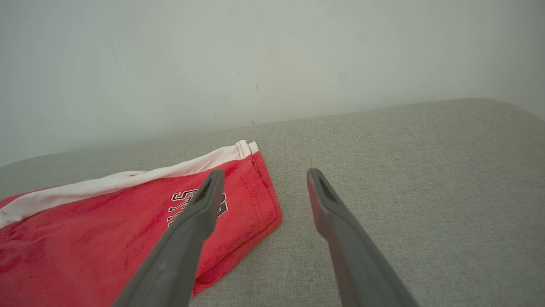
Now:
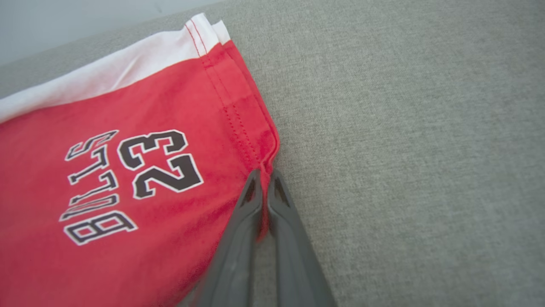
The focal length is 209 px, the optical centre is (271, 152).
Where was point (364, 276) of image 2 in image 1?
[321, 273]
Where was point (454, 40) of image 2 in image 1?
[381, 159]
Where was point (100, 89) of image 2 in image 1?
[192, 171]
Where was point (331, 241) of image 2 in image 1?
[306, 255]
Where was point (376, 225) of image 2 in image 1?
[329, 249]
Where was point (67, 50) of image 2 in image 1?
[165, 144]
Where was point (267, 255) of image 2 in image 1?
[274, 260]
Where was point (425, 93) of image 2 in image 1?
[360, 186]
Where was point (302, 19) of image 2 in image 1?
[302, 143]
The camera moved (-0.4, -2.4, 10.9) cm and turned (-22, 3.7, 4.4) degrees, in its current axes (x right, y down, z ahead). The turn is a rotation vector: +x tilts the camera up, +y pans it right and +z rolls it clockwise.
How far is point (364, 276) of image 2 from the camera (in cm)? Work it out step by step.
Same point in image 1: (321, 273)
Lens distortion: small
Without the rotation = (321, 273) rotated by (22, -3.7, -4.4) degrees = (307, 178)
Shift in y = 178 - 276 = -98 px
Pixels from centre = 178 - 152 = 26 px
Depth = (focal length × move down - pixels from centre × move ahead) / shift = (209 × (-2.4) - 26 × 10.9) / (-98) = (-501.6 - 283.4) / (-98) = -785 / (-98) = 8.0 cm
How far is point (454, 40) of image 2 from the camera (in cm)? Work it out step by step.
Same point in image 1: (381, 159)
Lens distortion: too large to triangulate
Depth ≈ 12.1 cm
